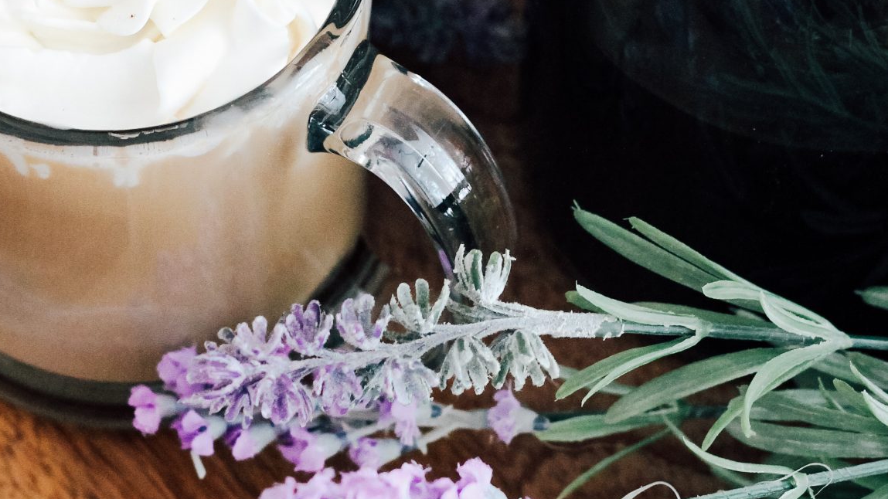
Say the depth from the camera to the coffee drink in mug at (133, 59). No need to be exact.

41 centimeters.

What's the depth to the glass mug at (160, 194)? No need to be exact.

42 centimeters.

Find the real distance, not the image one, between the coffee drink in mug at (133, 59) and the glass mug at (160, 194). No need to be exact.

2 centimeters.

